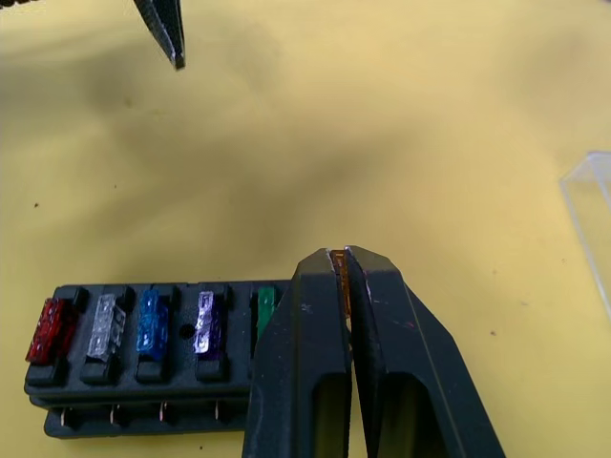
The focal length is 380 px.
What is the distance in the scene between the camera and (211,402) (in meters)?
0.112

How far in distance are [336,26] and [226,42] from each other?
7.9 centimetres

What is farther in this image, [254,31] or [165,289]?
[254,31]

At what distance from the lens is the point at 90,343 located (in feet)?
0.341

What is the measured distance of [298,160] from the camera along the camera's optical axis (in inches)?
7.61

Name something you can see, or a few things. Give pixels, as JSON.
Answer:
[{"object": "thin orange-yellow fuse", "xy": [343, 280]}]

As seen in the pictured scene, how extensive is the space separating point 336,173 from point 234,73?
0.099 metres

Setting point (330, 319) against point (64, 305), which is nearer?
point (330, 319)

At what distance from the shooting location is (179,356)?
0.110 meters

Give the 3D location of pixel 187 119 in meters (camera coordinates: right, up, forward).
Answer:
(-0.065, 0.058, 0.208)

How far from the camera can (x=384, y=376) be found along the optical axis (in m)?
0.060

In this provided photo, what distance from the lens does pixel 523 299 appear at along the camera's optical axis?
15.3cm

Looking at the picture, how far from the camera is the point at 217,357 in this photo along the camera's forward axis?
106mm

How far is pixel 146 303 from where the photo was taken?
11.0cm

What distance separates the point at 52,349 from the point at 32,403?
18mm

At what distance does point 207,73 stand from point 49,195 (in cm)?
11.3

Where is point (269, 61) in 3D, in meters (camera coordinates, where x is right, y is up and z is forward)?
(-0.022, 0.105, 0.240)

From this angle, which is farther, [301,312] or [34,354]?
[34,354]
